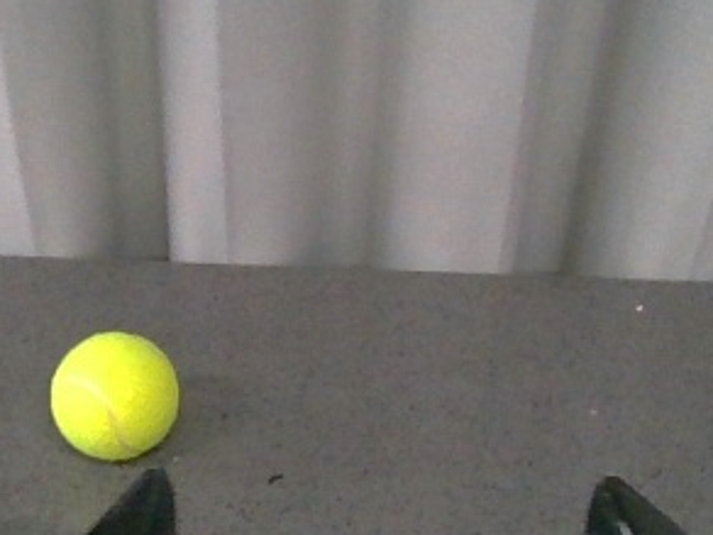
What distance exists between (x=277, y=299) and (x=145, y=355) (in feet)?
0.578

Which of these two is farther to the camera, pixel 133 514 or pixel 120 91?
pixel 120 91

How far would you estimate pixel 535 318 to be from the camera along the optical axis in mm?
665

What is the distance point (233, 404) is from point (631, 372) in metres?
0.249

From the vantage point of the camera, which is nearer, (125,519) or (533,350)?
(125,519)

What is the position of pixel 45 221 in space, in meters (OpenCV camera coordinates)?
(-0.223, -0.033, 0.682)

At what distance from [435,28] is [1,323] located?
1.116 feet

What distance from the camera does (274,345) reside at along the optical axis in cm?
61.4

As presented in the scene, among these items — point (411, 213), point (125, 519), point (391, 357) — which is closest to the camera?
point (125, 519)

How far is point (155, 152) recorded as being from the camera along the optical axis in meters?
0.680

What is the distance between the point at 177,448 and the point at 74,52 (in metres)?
0.281

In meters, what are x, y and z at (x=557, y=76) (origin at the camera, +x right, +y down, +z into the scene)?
(0.135, -0.129, 0.671)

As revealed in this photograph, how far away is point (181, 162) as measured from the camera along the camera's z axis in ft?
2.192

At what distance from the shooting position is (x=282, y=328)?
0.632 metres

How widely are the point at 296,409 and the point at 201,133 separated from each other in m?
0.208

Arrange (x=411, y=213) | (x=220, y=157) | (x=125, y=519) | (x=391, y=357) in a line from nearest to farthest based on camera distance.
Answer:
1. (x=125, y=519)
2. (x=391, y=357)
3. (x=220, y=157)
4. (x=411, y=213)

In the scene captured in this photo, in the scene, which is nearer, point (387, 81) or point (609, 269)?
point (387, 81)

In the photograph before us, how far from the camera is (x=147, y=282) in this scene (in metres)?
0.673

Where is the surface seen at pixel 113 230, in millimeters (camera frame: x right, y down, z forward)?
(-181, -27, 715)

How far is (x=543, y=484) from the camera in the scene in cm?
51.9

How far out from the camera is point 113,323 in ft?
2.047

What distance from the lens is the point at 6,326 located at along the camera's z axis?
613mm

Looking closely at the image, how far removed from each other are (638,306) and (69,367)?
395mm
